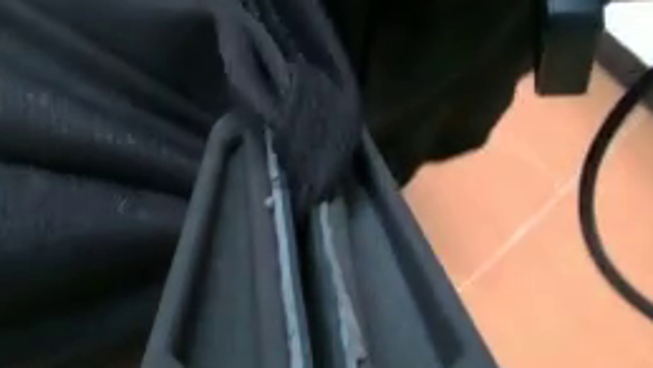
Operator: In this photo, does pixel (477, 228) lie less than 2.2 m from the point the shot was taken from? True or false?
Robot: true
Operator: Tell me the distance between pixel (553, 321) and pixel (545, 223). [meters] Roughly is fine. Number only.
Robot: 0.2
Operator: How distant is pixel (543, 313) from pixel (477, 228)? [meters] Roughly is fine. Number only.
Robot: 0.2
